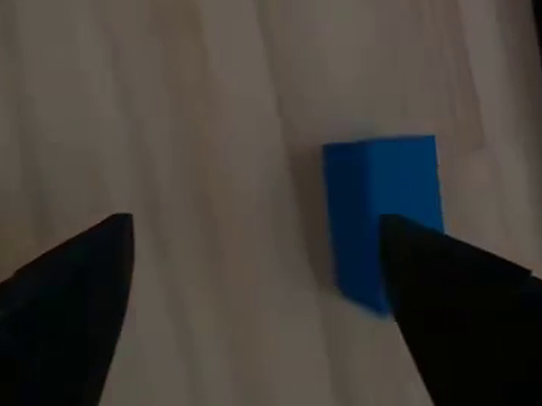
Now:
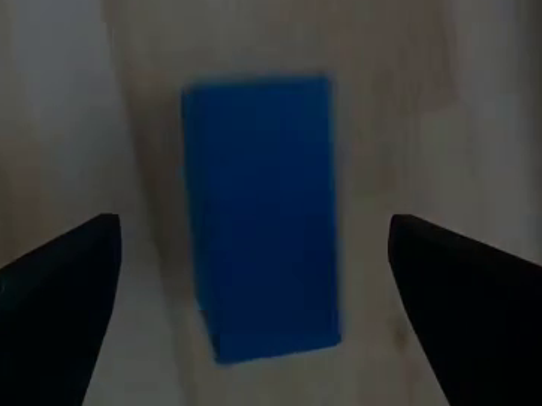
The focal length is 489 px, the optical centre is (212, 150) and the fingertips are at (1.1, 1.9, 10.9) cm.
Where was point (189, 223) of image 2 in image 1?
[327, 234]
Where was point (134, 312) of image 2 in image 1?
[288, 296]
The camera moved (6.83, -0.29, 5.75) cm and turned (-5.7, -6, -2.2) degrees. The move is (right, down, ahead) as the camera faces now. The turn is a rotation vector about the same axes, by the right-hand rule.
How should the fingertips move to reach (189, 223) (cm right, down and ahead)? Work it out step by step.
Same point in image 1: (327, 234)
Lens distortion: small
Corrected for the turn = (327, 234) rotated by (5.7, 6, 2.2) degrees = (378, 192)
Shift in x = 378 - 189 = 189 px
Pixels from centre = 378 - 212 = 166 px
Depth = (focal length * move right - pixels from centre * move ahead) / shift = (489 * 6.83 - 166 * 5.75) / 189 = (3339.87 - 954.5) / 189 = 2385.37 / 189 = 12.6 cm
Right of the camera = (x - centre x) * depth / focal length = (189 - 212) * 12.6 / 489 = -0.6 cm
Down from the camera = (y - centre y) * depth / focal length = (223 - 150) * 12.6 / 489 = 1.9 cm
Offset = (right, down, depth) - fingertips = (-0.6, 1.9, 12.6) - (1.1, 1.9, 10.9) = (-1.7, 0.0, 1.7) cm
Between the fingers? no
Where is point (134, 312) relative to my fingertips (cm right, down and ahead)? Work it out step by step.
Same point in image 1: (288, 296)
Lens distortion: small
Corrected for the turn = (288, 296) rotated by (5.7, 6, 2.2) degrees = (334, 251)
Shift in x = 334 - 134 = 200 px
Pixels from centre = 334 - 212 = 122 px
Depth = (focal length * move right - pixels from centre * move ahead) / shift = (489 * 6.83 - 122 * 5.75) / 200 = (3339.87 - 701.5) / 200 = 2638.37 / 200 = 13.2 cm
Right of the camera = (x - centre x) * depth / focal length = (134 - 212) * 13.2 / 489 = -2.1 cm
Down from the camera = (y - centre y) * depth / focal length = (312 - 150) * 13.2 / 489 = 4.4 cm
Offset = (right, down, depth) - fingertips = (-2.1, 4.4, 13.2) - (1.1, 1.9, 10.9) = (-3.2, 2.5, 2.3) cm
Between the fingers? no
